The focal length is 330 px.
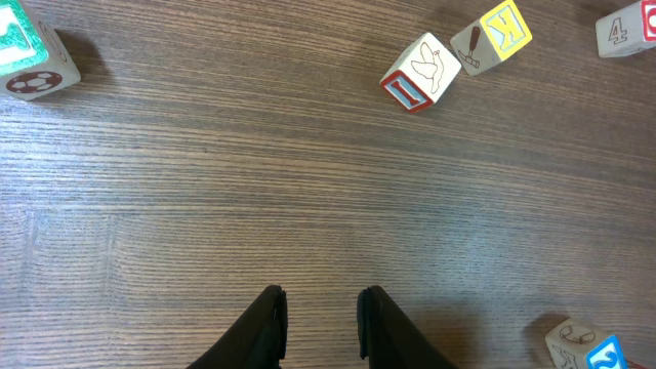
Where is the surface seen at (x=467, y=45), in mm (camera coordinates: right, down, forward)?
(91, -91, 215)

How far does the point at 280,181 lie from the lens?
197mm

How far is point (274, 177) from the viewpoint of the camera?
19.6 cm

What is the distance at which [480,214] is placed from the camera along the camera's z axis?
23.2cm

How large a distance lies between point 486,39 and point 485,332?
0.643 ft

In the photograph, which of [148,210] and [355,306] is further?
[355,306]

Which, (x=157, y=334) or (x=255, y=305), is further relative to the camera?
(x=157, y=334)

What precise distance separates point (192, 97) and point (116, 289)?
11.1 cm

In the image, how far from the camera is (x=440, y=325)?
0.224 m

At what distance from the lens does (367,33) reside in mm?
212

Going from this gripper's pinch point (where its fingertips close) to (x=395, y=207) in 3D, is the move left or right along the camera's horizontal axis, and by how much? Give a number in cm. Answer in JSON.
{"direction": "right", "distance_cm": 4.4}

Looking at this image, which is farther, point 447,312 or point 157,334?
point 447,312

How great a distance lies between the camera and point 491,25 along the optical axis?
0.200 metres

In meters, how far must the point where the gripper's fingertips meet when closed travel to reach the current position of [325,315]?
0.118

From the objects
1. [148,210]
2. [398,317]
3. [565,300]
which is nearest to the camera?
[398,317]

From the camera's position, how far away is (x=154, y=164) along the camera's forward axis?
180mm

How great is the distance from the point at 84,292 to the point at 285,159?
0.127m

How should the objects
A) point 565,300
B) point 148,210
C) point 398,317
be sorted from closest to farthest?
1. point 398,317
2. point 148,210
3. point 565,300

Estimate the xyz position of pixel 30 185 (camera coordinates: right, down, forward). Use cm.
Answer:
(-15.0, 0.0, 16.6)

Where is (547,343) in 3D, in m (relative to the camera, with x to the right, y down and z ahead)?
(0.164, 0.118, 0.245)

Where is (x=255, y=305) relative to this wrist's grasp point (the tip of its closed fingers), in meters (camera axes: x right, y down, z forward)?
(-0.016, -0.005, -0.016)

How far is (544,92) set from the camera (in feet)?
0.813

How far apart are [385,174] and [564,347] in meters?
0.178

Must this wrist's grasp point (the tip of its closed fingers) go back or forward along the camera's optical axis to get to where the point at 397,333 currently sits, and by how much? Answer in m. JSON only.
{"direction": "back", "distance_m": 0.030}

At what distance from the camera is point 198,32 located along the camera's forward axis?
0.611 feet

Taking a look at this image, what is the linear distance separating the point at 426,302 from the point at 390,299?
0.513ft

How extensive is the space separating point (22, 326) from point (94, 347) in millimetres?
35
